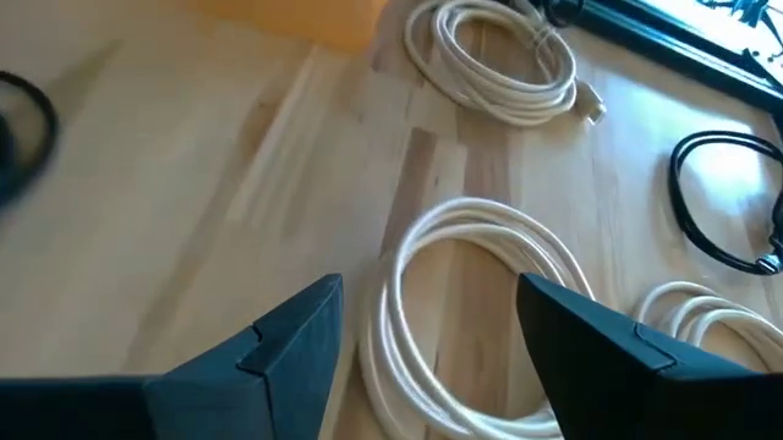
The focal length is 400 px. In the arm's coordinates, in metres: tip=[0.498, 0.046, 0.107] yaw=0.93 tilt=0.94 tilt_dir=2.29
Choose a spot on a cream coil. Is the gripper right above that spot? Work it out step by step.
Cream coil: pixel (482, 304)
Where the gripper would land: (359, 366)
Offset right in the picture ≈ 0.073 m
Offset up in the picture ≈ 0.039 m
Picture right, in the arm's axes = (cos(yaw), sin(yaw)) = (cos(0.93), sin(0.93)) = (0.598, 0.802)
Picture up, in the arm's axes = (-sin(yaw), cos(yaw)) = (-0.802, 0.598)
Move = offset right × picture right + offset up × picture up = 0.073 × (0.598, 0.802) + 0.039 × (-0.802, 0.598) = (0.012, 0.082) m
Goal = tip + move = (0.498, 0.046) + (0.012, 0.082) = (0.510, 0.128) m
Length of the move = √(0.012² + 0.082²) = 0.083 m
Lined up (within 0.02 m)? 0.083 ≥ 0.02, so no
